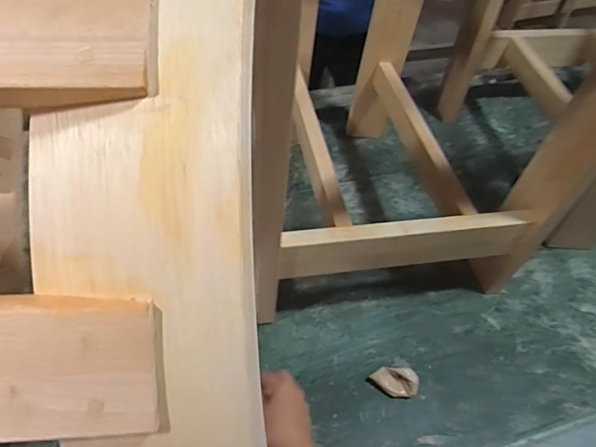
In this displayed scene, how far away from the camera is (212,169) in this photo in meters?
0.26

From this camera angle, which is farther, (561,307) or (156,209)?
(561,307)

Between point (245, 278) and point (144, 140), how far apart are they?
101mm

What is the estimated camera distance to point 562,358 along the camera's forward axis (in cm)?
76.8

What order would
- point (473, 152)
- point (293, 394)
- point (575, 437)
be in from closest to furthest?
point (293, 394), point (575, 437), point (473, 152)

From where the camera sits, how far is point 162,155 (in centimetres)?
26.1

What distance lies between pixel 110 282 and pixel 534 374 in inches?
28.78

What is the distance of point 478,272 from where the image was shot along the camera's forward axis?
2.685ft

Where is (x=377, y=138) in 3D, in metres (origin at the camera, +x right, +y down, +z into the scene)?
(0.192, -0.204, 1.088)

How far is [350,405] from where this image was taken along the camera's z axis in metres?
0.69

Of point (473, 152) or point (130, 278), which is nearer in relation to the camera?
point (130, 278)

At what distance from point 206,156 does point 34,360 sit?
15.3 cm

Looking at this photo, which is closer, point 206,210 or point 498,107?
point 206,210

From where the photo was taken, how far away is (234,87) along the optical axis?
0.840 ft

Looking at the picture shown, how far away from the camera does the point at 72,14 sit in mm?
261

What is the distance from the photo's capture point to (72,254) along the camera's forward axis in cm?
27.3

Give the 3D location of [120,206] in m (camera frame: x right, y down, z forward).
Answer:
(-0.105, -0.010, 0.266)

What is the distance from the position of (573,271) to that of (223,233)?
0.86 metres

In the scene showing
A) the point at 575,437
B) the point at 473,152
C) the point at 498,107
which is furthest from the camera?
the point at 498,107

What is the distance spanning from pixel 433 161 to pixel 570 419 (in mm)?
452

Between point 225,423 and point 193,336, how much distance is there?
0.187ft

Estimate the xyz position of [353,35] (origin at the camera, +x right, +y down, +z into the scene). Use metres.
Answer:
(0.154, -0.521, 1.250)

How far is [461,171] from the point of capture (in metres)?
1.07
